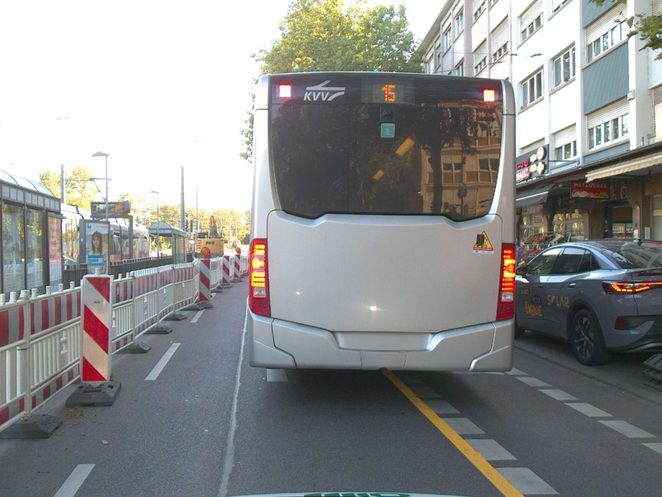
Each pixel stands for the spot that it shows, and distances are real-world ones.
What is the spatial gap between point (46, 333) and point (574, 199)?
21.6 meters

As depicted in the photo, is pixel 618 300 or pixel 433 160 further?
pixel 618 300

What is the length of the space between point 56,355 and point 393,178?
3.58 meters

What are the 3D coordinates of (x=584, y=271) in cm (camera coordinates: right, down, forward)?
(354, 30, 936)

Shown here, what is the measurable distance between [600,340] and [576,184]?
1280 cm

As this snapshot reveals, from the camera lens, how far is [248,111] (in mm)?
47109

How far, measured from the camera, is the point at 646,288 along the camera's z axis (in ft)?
27.0

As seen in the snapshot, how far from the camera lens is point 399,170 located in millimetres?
6035

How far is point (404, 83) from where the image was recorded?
20.3ft

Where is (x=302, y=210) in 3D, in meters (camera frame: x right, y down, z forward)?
(-0.26, -0.33, 6.04)

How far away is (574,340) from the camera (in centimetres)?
941

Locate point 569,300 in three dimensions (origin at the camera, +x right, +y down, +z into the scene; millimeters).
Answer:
(3343, 697, 9409)

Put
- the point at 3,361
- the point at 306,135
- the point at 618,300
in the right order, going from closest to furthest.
1. the point at 3,361
2. the point at 306,135
3. the point at 618,300

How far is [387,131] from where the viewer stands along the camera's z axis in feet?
20.0

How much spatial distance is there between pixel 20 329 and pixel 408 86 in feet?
12.8

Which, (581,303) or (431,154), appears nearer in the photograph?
(431,154)

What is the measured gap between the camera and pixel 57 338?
623 cm

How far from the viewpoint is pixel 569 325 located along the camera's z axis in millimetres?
9491

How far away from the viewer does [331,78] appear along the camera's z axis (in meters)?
6.08

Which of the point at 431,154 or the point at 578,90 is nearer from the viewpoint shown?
the point at 431,154

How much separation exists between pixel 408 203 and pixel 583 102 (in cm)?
1900

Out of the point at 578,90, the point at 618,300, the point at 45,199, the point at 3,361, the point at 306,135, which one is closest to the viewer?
the point at 3,361

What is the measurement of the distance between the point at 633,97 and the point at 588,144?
11.9ft
